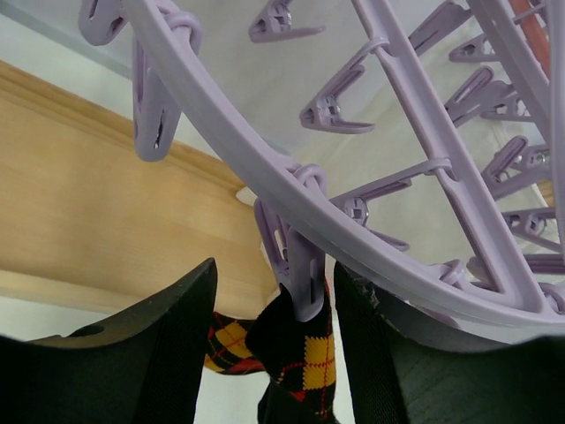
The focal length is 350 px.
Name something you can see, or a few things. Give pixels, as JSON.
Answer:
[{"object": "lavender clip", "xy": [301, 265]}, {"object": "hanger", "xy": [221, 132]}]

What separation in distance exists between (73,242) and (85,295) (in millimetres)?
83

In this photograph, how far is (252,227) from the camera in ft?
1.89

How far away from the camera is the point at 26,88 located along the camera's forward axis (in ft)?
1.30

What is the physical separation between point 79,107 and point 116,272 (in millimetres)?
208

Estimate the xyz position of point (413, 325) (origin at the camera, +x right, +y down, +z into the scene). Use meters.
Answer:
(0.030, 0.025, 0.079)

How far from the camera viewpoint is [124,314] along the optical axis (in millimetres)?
85

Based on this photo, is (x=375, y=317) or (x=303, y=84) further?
(x=303, y=84)

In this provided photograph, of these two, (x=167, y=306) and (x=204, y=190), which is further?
(x=204, y=190)

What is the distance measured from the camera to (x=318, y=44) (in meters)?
0.49

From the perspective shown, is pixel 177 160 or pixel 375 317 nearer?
pixel 375 317

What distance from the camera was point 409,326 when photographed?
7.8 centimetres

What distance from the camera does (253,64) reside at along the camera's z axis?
52.9 centimetres

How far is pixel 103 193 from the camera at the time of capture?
1.459 feet

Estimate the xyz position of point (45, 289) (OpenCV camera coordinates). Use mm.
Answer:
(-232, 73, 334)

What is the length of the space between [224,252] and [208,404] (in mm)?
205

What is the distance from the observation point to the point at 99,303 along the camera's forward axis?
36.2 cm

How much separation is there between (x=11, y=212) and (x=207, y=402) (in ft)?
1.06
